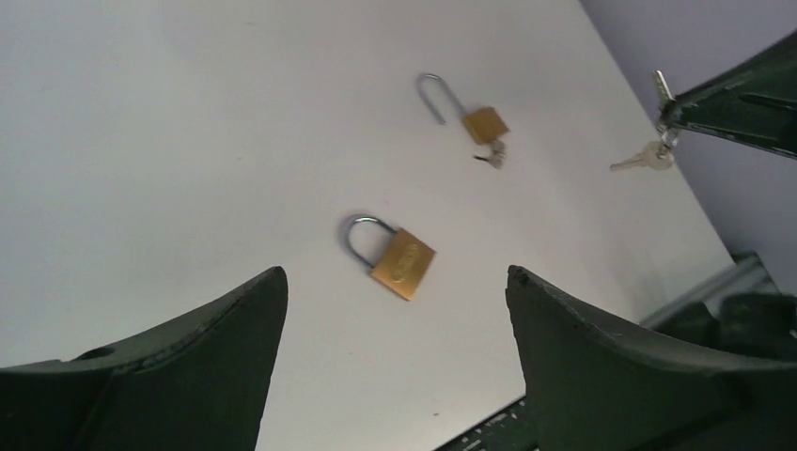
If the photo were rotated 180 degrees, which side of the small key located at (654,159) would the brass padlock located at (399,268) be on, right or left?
Right.
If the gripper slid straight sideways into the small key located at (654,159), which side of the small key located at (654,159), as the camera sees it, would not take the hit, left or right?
Right.
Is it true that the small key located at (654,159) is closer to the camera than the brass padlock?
Yes.
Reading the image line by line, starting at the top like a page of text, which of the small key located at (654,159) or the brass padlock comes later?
The brass padlock.
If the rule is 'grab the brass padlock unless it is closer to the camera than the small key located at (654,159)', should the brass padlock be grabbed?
Yes.
